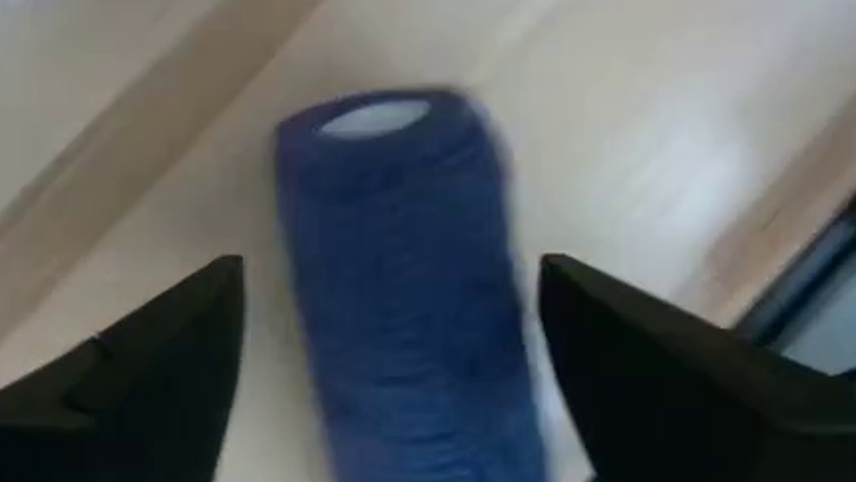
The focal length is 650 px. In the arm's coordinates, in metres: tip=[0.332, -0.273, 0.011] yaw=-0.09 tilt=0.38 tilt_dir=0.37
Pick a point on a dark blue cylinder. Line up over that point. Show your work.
Dark blue cylinder: pixel (397, 291)
Where the gripper would land: (402, 279)
Error right in the image ~ -0.002 m
Error up in the image ~ -0.001 m
Image right, in the arm's axes = (cos(yaw), sin(yaw)) = (cos(-0.09), sin(-0.09)) = (0.996, -0.090)
Image up, in the arm's axes = (-sin(yaw), cos(yaw)) = (0.090, 0.996)
Move = error right * image right + error up * image up = -0.002 * (0.996, -0.090) + (-0.001) * (0.090, 0.996) = (-0.002, -0.001) m
Target = tip + move = (0.332, -0.273) + (-0.002, -0.001) = (0.330, -0.274) m
Length of the move = sqrt((-0.002)**2 + (-0.001)**2) = 0.002 m
Lined up before moving (within 0.02 m)? 0.002 < 0.02, so yes
